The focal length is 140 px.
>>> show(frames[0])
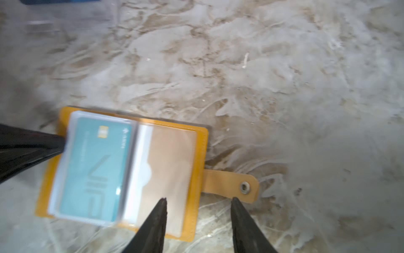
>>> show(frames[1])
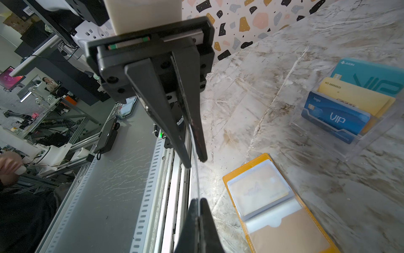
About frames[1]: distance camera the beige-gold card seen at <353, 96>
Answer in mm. roughly 222 millimeters
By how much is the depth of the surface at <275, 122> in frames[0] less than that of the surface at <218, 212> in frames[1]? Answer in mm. 118 millimeters
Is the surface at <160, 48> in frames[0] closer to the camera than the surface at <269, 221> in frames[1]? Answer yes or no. yes
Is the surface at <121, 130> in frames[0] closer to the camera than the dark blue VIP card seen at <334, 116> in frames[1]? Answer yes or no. yes
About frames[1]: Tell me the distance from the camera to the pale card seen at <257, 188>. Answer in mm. roughly 252 millimeters
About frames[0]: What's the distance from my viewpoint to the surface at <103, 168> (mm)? roughly 138 millimeters
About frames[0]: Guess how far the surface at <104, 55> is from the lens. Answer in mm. roughly 159 millimeters
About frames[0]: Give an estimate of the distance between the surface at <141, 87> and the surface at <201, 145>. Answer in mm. roughly 89 millimeters
